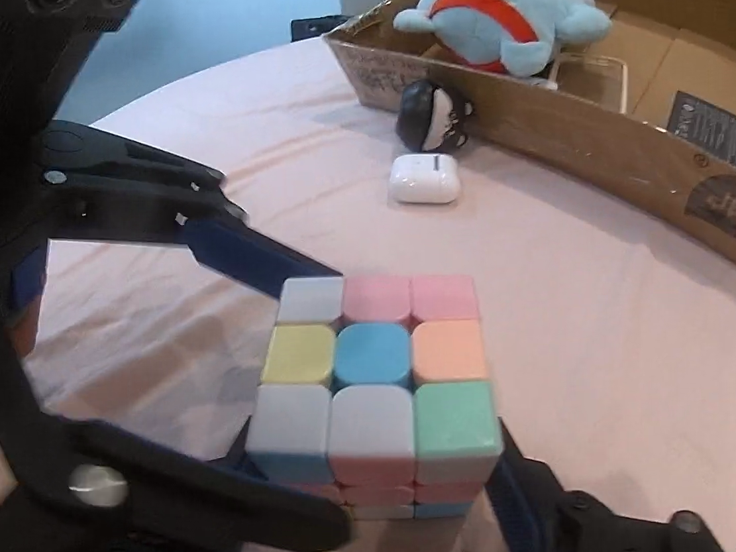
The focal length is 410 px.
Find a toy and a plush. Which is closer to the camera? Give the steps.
Toy: pixel (402, 437), depth ≈ 7.9 cm
Plush: pixel (505, 21), depth ≈ 24.8 cm
Compare the depths: 7.9 < 24.8
Closer: toy
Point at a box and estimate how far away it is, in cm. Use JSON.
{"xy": [667, 52], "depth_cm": 29.1}
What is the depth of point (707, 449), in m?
0.119
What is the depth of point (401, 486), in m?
0.090
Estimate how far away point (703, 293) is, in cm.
17.8
